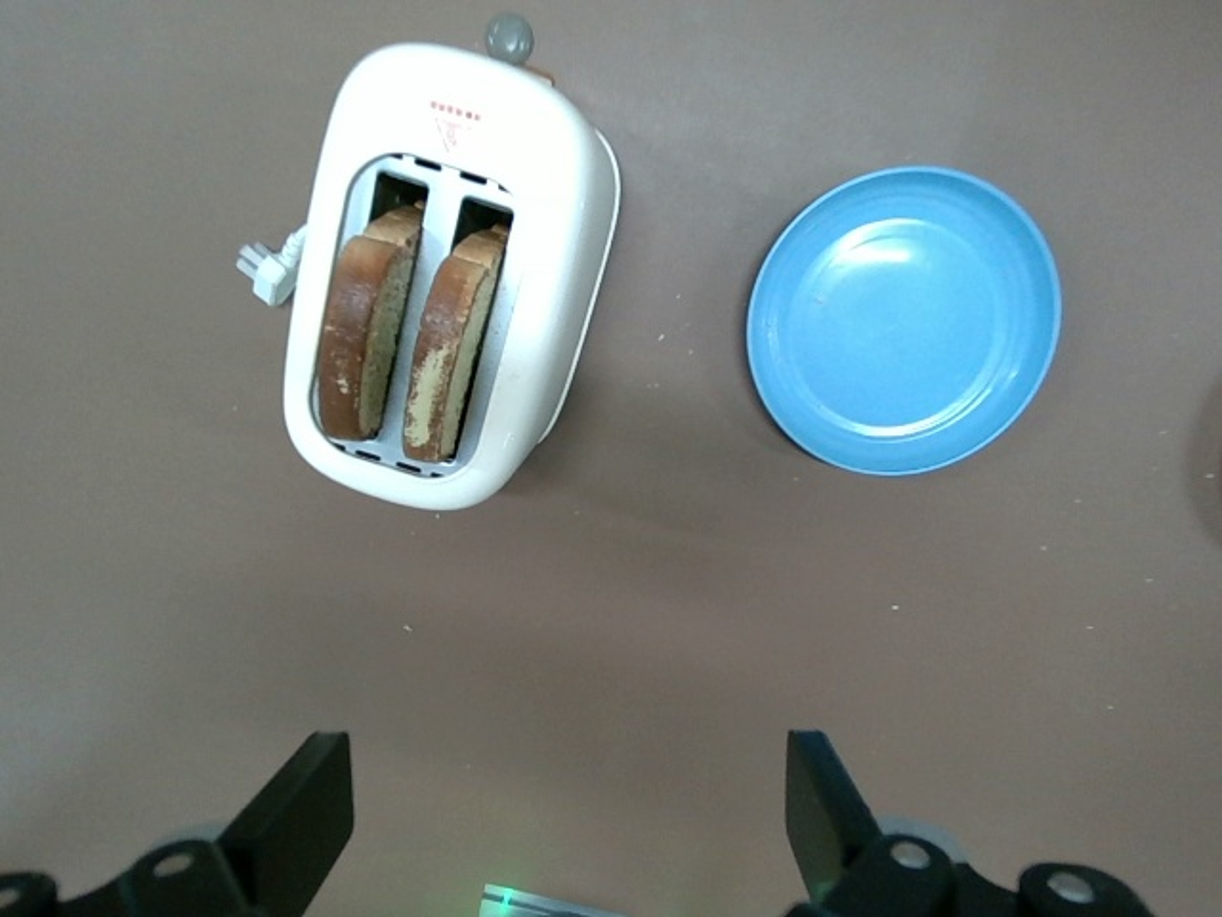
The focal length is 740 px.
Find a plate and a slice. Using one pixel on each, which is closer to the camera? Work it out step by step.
Plate: at (905, 310), depth ≈ 49.1 cm
Slice: at (363, 319), depth ≈ 31.3 cm
Comparison: 31.3 < 49.1
Closer to the camera: slice
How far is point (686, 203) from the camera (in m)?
0.488
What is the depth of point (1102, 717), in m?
0.574
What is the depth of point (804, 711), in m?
0.589
